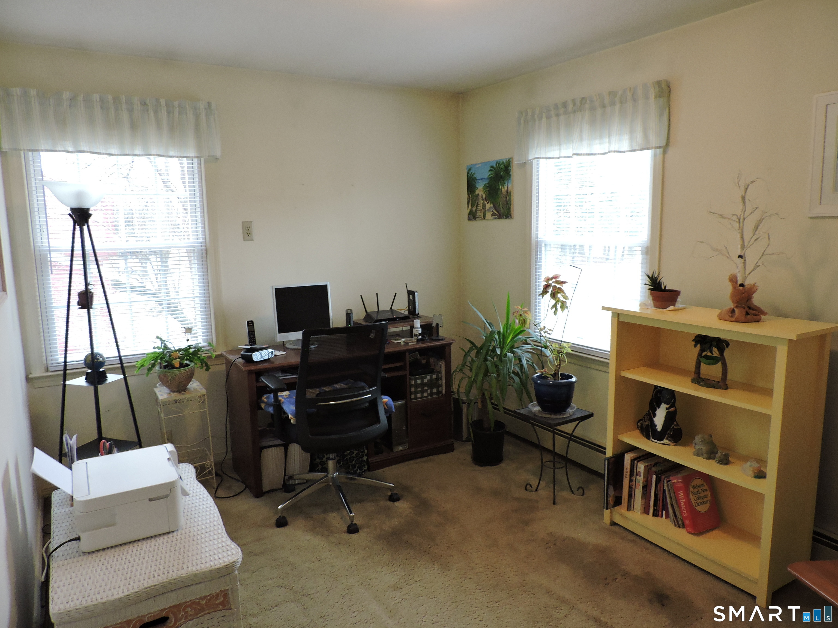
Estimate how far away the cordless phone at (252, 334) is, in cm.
352.7
